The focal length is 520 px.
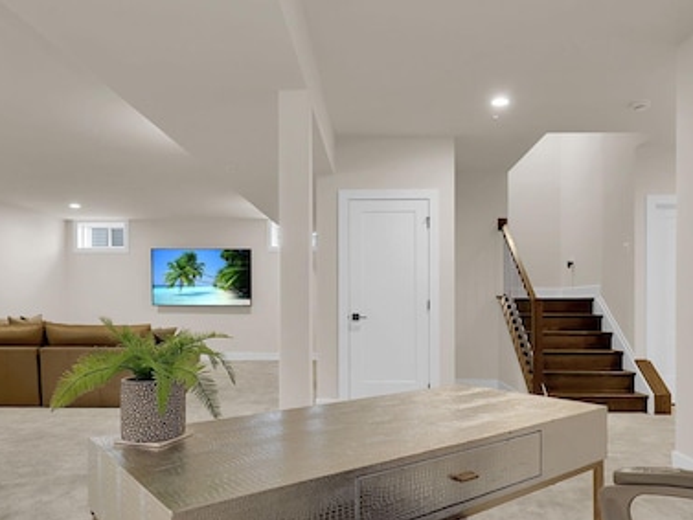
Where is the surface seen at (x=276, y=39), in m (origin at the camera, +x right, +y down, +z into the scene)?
(-0.35, -1.10, 2.74)

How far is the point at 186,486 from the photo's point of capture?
0.90 metres

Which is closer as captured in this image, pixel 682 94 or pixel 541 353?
pixel 682 94

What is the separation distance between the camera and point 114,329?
130 cm

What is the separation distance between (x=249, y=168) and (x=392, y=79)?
7.55 feet

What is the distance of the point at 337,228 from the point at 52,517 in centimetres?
331

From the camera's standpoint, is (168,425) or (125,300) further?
(125,300)

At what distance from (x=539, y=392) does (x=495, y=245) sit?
7.06 feet

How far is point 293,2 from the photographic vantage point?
2.76 meters

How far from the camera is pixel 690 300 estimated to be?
302 cm

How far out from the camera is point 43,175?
7.15 m

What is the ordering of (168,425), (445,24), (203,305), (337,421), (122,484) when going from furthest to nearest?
(203,305)
(445,24)
(337,421)
(168,425)
(122,484)

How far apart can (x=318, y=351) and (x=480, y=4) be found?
325cm

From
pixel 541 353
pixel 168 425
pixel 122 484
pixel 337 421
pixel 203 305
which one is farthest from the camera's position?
pixel 203 305

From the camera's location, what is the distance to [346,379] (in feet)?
16.4

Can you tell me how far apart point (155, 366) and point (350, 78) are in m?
3.20

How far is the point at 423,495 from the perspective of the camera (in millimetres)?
1097

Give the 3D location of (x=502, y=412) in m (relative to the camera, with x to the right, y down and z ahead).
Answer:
(0.45, 0.44, 1.48)

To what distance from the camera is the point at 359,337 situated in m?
5.05

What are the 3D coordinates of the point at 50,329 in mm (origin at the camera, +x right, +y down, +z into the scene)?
(-3069, 742, 5454)

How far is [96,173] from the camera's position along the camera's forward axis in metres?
7.04

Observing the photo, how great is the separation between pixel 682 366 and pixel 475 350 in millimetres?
3301

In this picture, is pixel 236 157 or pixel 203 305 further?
pixel 203 305
